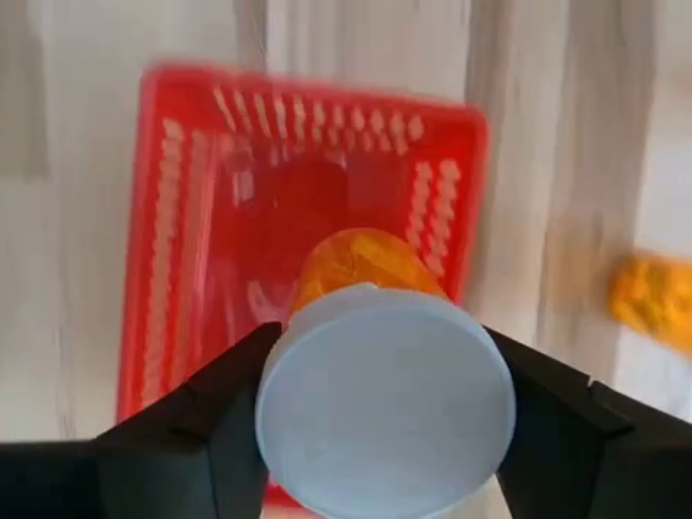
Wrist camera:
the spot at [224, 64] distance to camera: 19.8 cm
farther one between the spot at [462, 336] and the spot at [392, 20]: The spot at [392, 20]
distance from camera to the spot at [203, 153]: 20.1 cm
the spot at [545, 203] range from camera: 21.9 cm
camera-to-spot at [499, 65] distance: 20.7 cm
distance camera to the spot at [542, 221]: 22.0 cm
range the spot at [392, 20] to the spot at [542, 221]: 11.3 cm
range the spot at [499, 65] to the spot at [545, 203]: 6.6 cm
